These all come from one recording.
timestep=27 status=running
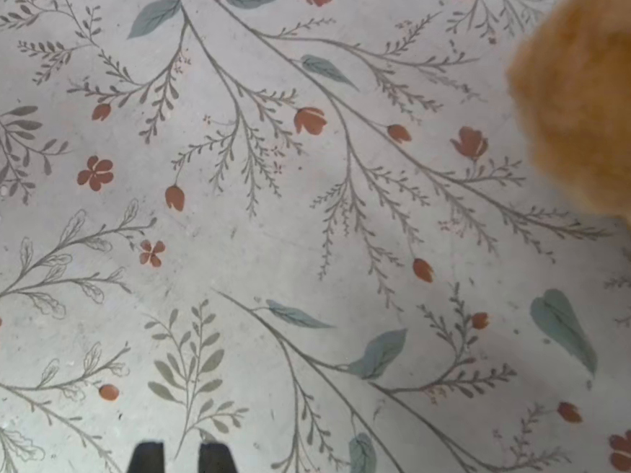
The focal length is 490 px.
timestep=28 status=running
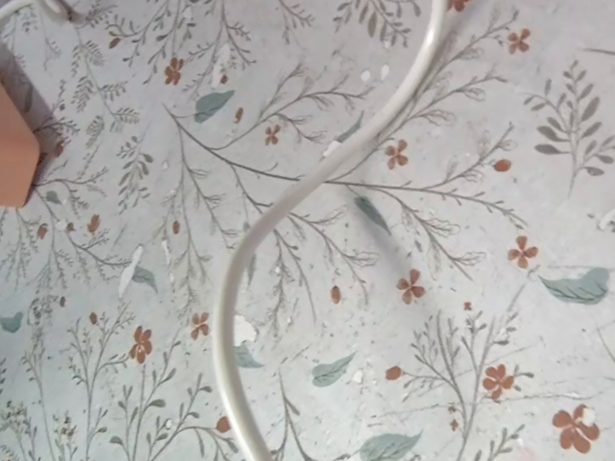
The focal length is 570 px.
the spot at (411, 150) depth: 276 millimetres.
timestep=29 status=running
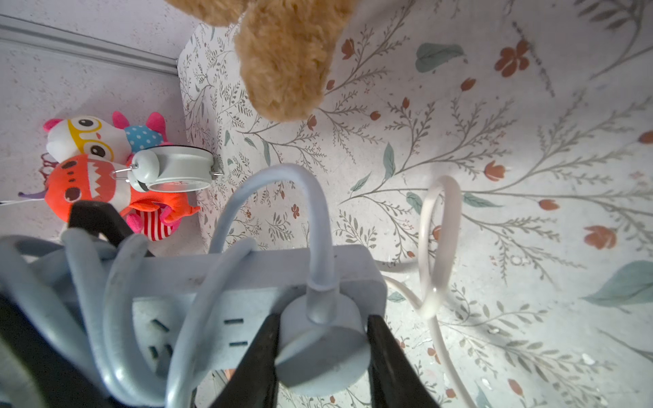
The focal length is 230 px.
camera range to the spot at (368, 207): 217 millimetres.
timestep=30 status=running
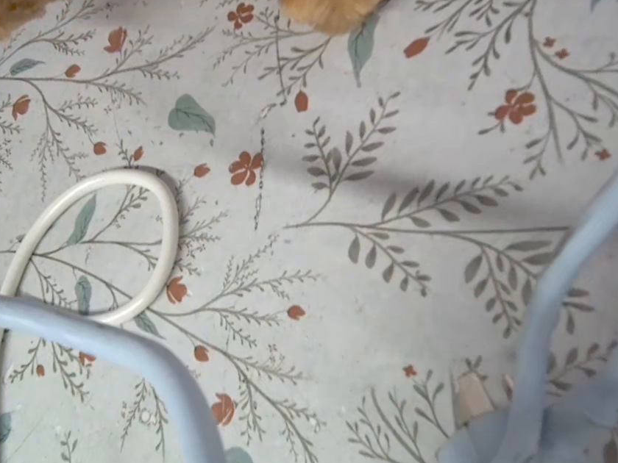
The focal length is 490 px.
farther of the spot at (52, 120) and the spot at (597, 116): The spot at (52, 120).
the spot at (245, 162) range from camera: 232 millimetres.
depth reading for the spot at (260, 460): 181 millimetres.
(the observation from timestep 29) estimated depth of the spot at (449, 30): 153 millimetres.
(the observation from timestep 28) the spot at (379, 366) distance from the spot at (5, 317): 315 millimetres.
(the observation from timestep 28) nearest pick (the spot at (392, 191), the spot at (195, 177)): The spot at (392, 191).
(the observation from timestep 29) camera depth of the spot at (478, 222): 156 millimetres.
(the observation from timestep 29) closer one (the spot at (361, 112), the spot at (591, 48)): The spot at (591, 48).
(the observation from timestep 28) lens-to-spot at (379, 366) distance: 257 millimetres.
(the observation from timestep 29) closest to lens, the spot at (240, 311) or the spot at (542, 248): The spot at (240, 311).
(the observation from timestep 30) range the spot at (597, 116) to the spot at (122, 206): 203 millimetres.
